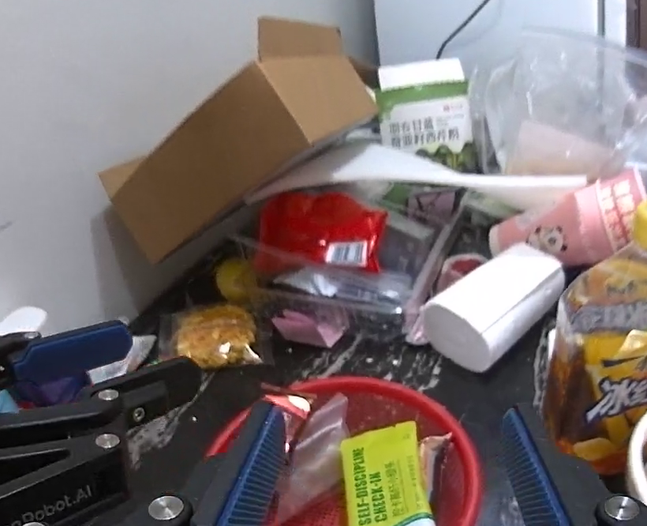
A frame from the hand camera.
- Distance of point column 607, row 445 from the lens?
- 0.263 metres or so.
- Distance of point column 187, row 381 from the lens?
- 0.179 metres or so.
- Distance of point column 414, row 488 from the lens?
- 0.254 metres or so.
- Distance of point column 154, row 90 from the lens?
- 0.579 metres or so.
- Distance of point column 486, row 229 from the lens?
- 0.595 metres or so.
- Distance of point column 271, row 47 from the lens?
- 0.397 metres or so.
